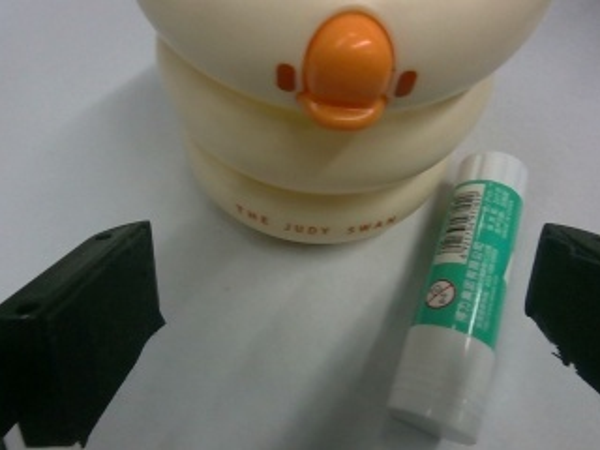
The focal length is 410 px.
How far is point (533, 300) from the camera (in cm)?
9.1
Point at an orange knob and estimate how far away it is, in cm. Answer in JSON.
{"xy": [349, 62], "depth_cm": 7.0}
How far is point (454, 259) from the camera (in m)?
0.129
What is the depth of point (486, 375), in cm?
11.7
